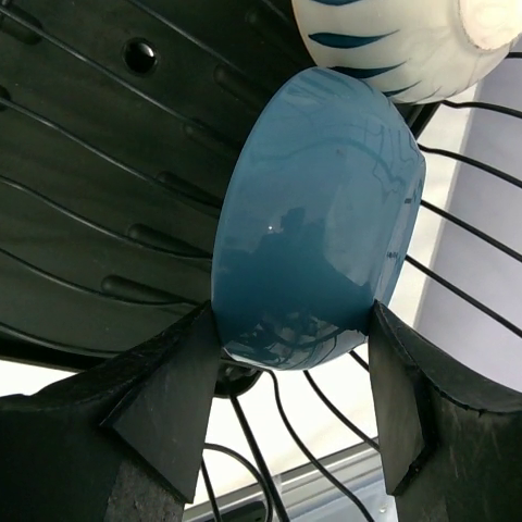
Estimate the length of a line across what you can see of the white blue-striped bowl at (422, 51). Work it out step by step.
True span ≈ 7.8 cm
Opposite edges: (309, 51), (508, 51)
Span in the image = 508 - 309 = 199 px
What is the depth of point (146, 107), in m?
0.191
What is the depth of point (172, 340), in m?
0.105
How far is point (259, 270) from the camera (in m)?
0.122
